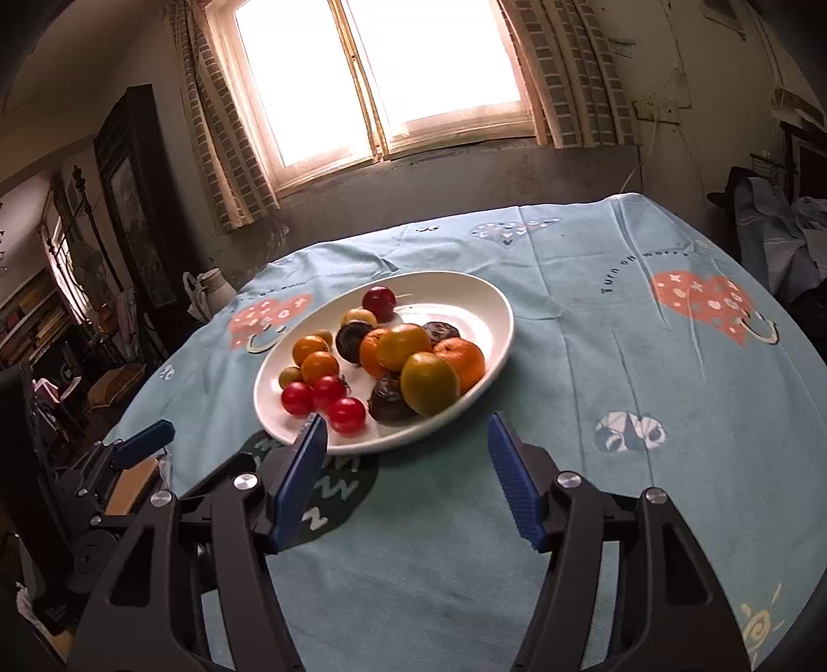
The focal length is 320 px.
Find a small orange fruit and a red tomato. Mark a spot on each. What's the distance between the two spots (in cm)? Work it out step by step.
Small orange fruit: at (320, 365), depth ≈ 27.9 cm
Red tomato: at (346, 414), depth ≈ 22.9 cm
Offset in the image plane ≈ 4.6 cm
Depth offset = 27.9 − 22.9 = 5.0 cm
Straight-line distance = √(offset in the image plane² + depth offset²) = √(4.6² + 5.0²) = 6.8 cm
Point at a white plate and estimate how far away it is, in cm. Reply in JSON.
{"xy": [466, 302], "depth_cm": 32.9}
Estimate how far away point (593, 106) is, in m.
0.601
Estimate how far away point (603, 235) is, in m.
0.378
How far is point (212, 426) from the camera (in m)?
0.292
